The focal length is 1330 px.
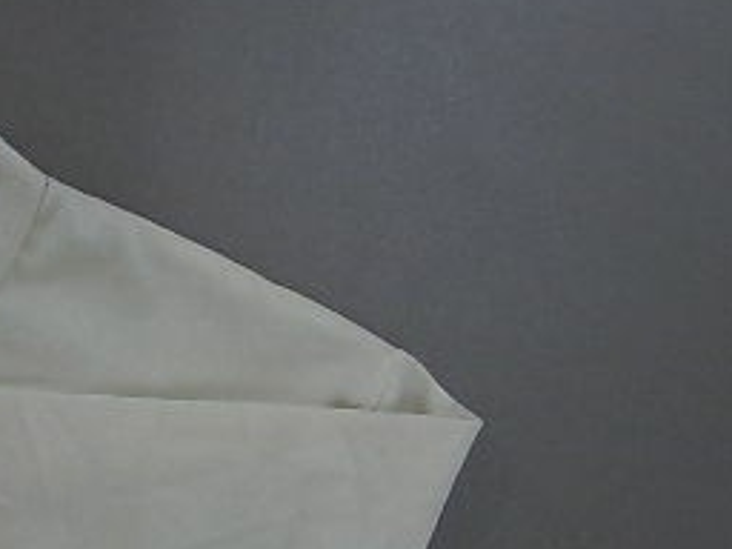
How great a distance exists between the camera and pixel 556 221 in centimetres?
42.1

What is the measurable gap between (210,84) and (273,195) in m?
0.040

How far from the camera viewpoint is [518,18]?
43.9 centimetres

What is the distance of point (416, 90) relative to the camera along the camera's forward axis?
422 mm

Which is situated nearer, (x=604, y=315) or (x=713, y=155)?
(x=604, y=315)

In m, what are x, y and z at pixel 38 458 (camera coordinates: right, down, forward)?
(-0.088, 0.049, 0.362)

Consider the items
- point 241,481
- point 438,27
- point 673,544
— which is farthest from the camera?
point 438,27

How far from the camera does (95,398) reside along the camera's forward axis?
370 millimetres

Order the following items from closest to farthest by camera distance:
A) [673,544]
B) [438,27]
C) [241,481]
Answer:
[241,481]
[673,544]
[438,27]

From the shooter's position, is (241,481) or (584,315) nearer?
(241,481)

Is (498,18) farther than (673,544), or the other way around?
(498,18)

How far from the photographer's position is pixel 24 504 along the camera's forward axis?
35.8 centimetres

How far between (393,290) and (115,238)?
84mm

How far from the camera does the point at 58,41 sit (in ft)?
1.303

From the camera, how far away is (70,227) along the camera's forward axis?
38.1cm

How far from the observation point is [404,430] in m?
0.379

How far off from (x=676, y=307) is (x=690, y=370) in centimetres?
2.0

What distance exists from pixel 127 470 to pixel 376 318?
8.5 cm

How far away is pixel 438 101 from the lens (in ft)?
1.388

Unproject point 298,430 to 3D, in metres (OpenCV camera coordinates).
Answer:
(-0.019, 0.044, 0.377)

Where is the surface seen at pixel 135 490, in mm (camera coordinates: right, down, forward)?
(-62, 58, 366)

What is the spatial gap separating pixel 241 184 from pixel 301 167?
20 millimetres
